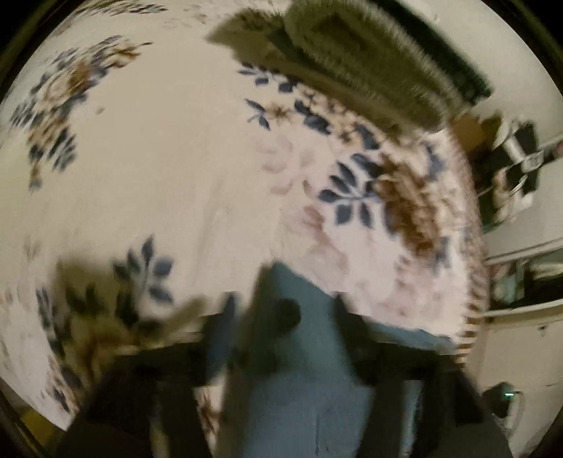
Is the floral blanket at column 168, row 184 nearer than 0.06 m to the camera or not? Return a boolean.
False
The spot at pixel column 374, row 121: how much farther than the spot at pixel column 295, row 161? Round it.
About 0.06 m.
From the camera's point of view, which is nearer: the spot at pixel column 161, row 91 or the spot at pixel column 397, row 238?
The spot at pixel column 161, row 91.
What distance is there between the spot at pixel column 161, row 91 and the floral blanket at column 168, row 184? Round it.
About 0.11 m.
What's the distance to the spot at pixel column 216, row 188 from the camera position? Round it.
About 0.17 m.
The spot at pixel column 248, row 358 or the spot at pixel column 126, row 261, which one's closer?
The spot at pixel column 126, row 261.
How far from the spot at pixel column 295, row 161 is the spot at pixel column 397, row 238? Round it.
About 0.15 m.
